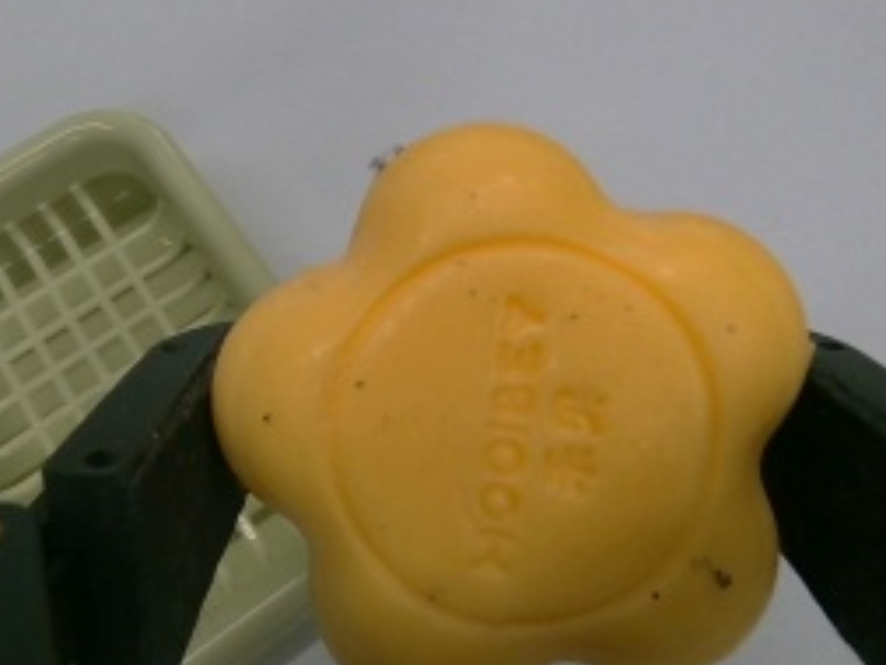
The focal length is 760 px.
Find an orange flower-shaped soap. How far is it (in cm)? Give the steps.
Pixel: (506, 390)
Endpoints: (330, 643), (733, 229)
Span in the image = √((733 - 330)² + (643 - 229)²) = 578 px
True span ≈ 5.6 cm
Depth = focal length × true span / span in the image = 760 × 5.6 / 578 = 7.4 cm
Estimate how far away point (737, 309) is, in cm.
7.1
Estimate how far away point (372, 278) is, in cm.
7.1
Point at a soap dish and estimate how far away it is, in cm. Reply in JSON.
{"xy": [5, 295], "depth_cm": 17.9}
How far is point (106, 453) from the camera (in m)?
0.07
